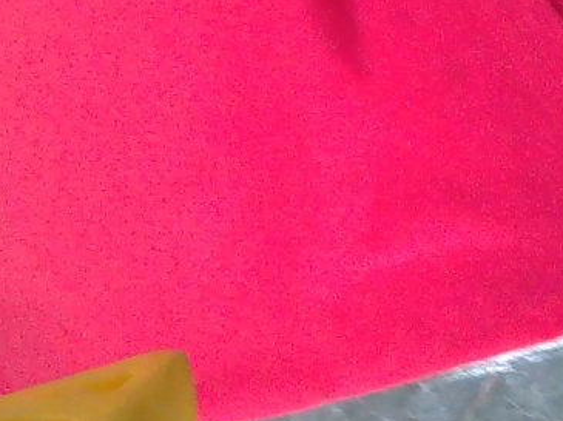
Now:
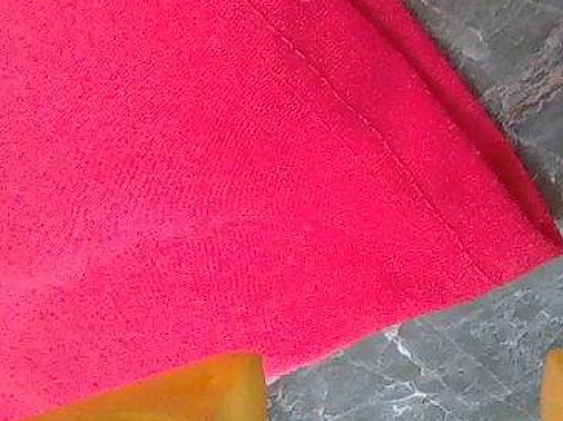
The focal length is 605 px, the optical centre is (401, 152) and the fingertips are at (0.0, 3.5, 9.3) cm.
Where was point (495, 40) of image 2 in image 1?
out of view
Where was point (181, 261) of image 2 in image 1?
[479, 262]
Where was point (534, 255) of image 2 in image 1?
out of view
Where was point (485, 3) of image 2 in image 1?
out of view
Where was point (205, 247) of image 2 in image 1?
[500, 255]
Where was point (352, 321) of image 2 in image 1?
out of view
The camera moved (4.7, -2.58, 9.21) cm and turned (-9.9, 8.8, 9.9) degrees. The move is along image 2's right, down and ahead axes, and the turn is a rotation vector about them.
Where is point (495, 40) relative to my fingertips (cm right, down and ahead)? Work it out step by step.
In image 1: out of view, so can't triangulate
Depth by eye ~ 9.6 cm
Right of the camera = (x - centre x) * depth / focal length = (495 - 401) * 9.6 / 605 = 1.5 cm
Down from the camera = (y - centre y) * depth / focal length = (40 - 152) * 9.6 / 605 = -1.8 cm
Offset = (right, down, depth) - fingertips = (1.5, -1.8, 9.6) - (0.0, 3.5, 9.3) = (1.5, -5.3, 0.3) cm
Between the fingers? no
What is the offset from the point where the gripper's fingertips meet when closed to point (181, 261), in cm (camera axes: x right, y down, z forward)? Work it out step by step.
In image 1: (479, 262)
Lens distortion: small
Corrected for the turn = (479, 262) rotated by (9.9, -8.8, -9.9) degrees = (394, 149)
Disparity in x = 394 - 181 = 213 px
Pixels from centre = 394 - 401 = -7 px
Depth = (focal length * move right - pixels from centre * move ahead) / disparity = (605 * 4.7 - (-7) * 9.21) / 213 = (2843.5 - (-64.47)) / 213 = 2907.97 / 213 = 13.7 cm
Right of the camera = (x - centre x) * depth / focal length = (181 - 401) * 13.7 / 605 = -5.0 cm
Down from the camera = (y - centre y) * depth / focal length = (261 - 152) * 13.7 / 605 = 2.5 cm
Offset = (right, down, depth) - fingertips = (-5.0, 2.5, 13.7) - (0.0, 3.5, 9.3) = (-5.0, -1.0, 4.4) cm
Between the fingers? no
